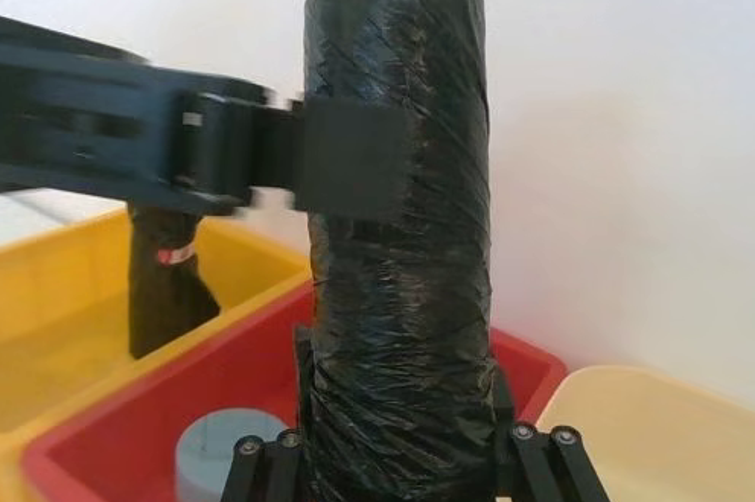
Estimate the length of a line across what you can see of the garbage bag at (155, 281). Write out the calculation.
Physical size: about 4.6 cm
Endpoints: (128, 281), (201, 281)
Size in pixels = 201 - 128 = 73 px
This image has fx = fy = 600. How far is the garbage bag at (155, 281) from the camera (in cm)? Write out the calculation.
Depth = focal length * physical size / size in pixels = 600 * 4.6 / 73 = 37.8 cm
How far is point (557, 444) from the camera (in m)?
0.15
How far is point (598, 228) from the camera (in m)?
0.35
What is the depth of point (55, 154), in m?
0.09
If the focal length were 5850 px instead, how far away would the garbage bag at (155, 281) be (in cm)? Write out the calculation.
Depth = focal length * physical size / size in pixels = 5850 * 4.6 / 73 = 368.6 cm
